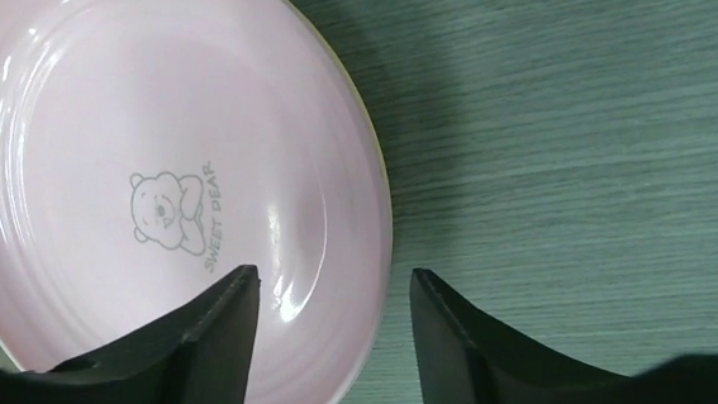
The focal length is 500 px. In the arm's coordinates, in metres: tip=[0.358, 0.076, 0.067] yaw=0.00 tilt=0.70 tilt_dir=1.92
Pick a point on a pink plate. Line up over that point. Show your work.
Pink plate: at (152, 129)
Spot straight below the gripper: (353, 253)
Error right in the image ≈ -0.084 m
Error up in the image ≈ 0.040 m
Image right, in the arm's axes = (cos(yaw), sin(yaw)) = (cos(0.00), sin(0.00)) = (1.000, 0.000)
Image up, in the arm's axes = (-sin(yaw), cos(yaw)) = (0.000, 1.000)
Move = error right × image right + error up × image up = -0.084 × (1.000, 0.000) + 0.040 × (0.000, 1.000) = (-0.084, 0.040) m
New position = tip + move = (0.358, 0.076) + (-0.084, 0.040) = (0.274, 0.116) m
Distance to move = √((-0.084)² + 0.040²) = 0.093 m
Lined up before the move (within 0.02 m)? 0.093 ≥ 0.02, so no
